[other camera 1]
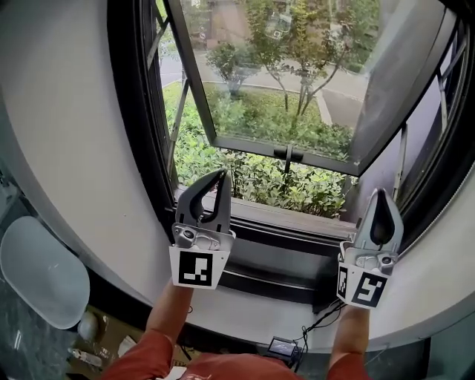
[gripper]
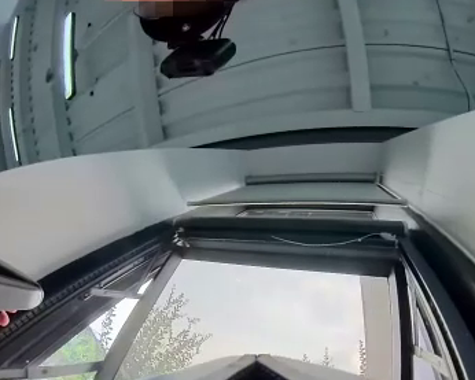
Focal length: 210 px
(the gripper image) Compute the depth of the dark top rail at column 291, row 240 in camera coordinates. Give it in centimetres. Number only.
49.7
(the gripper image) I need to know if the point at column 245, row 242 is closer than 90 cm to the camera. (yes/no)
yes
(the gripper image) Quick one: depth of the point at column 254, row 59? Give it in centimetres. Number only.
154.0
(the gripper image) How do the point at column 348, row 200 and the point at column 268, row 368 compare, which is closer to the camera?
point at column 268, row 368
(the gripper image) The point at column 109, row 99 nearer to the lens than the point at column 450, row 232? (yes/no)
no
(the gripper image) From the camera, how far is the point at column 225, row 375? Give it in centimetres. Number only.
6.5
